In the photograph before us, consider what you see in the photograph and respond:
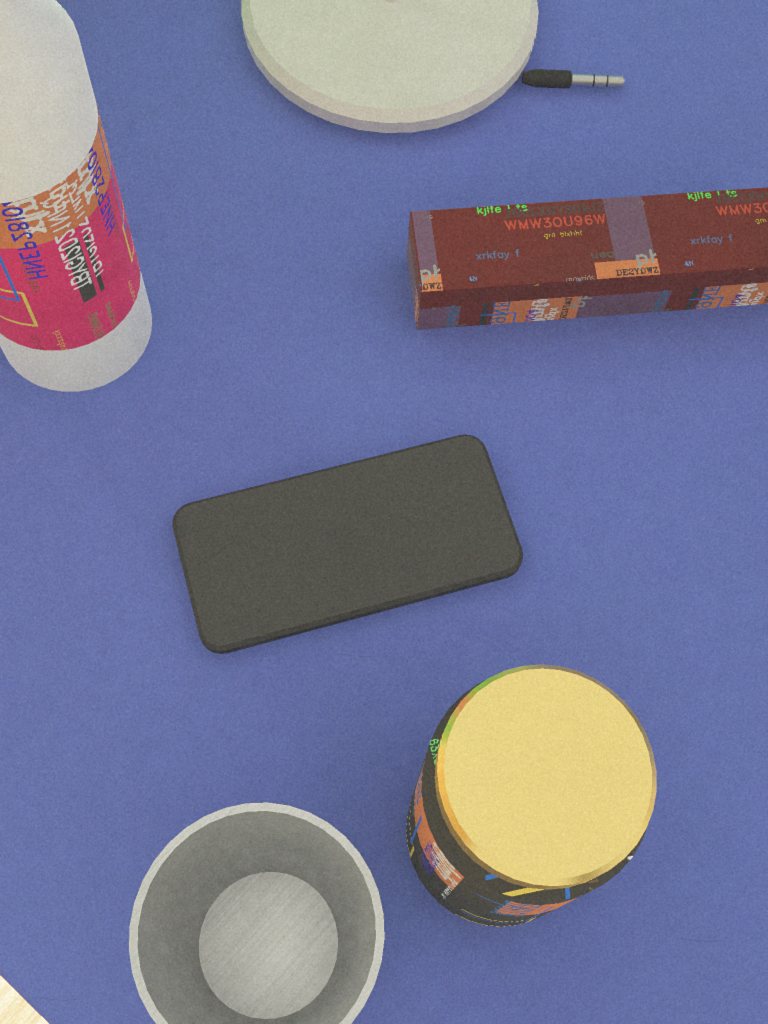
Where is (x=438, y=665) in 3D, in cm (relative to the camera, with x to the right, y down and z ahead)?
(2.5, 7.0, 55.3)

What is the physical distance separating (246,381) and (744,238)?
10.10 inches

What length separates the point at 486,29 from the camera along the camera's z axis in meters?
0.675

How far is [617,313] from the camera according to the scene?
626 mm

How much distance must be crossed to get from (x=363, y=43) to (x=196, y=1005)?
0.492m

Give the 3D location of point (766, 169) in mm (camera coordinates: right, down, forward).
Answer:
(209, -187, 667)

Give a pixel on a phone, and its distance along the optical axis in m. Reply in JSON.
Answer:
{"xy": [344, 543], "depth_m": 0.566}

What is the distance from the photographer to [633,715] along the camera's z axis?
40.2 cm

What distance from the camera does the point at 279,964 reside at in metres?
0.499

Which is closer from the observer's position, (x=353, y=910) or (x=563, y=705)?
(x=563, y=705)

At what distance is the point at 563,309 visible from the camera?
61.6 cm

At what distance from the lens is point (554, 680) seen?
1.326 feet

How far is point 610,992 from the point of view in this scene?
0.503 m

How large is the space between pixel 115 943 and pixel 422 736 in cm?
15.4

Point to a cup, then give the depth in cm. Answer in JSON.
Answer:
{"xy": [257, 922], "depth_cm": 50.5}

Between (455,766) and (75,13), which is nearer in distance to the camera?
(455,766)

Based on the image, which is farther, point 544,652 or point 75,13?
point 75,13

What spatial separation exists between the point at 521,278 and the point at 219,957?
0.337m

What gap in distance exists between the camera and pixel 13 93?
0.423 metres
